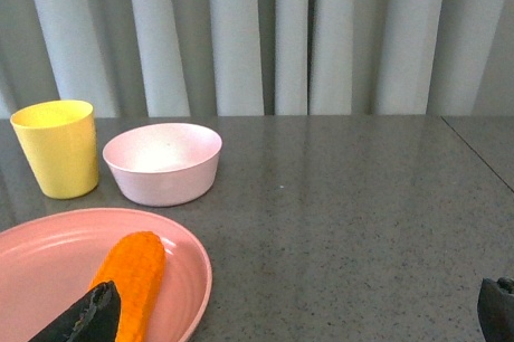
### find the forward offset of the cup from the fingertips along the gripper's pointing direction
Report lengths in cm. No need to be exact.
30

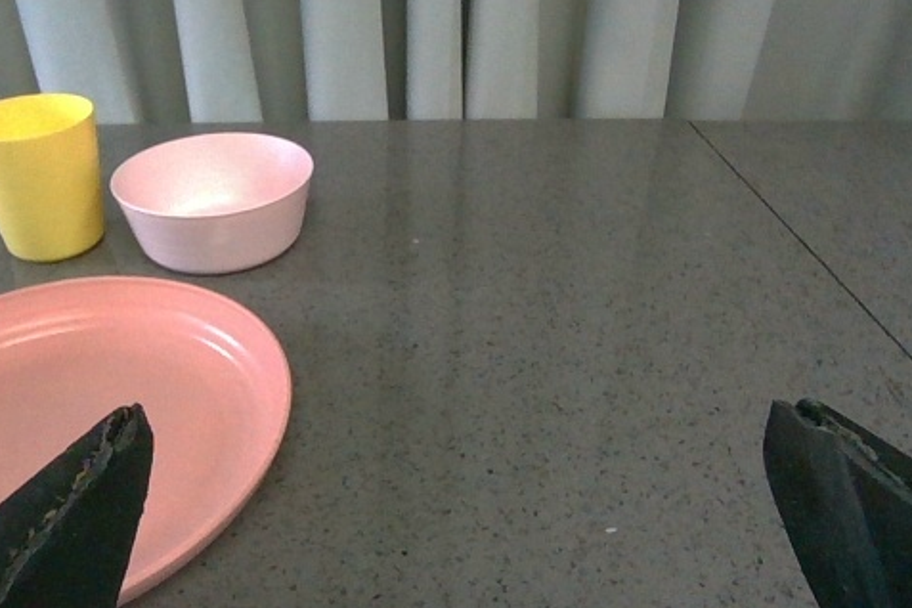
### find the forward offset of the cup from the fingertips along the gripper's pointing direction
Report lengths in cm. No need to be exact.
31

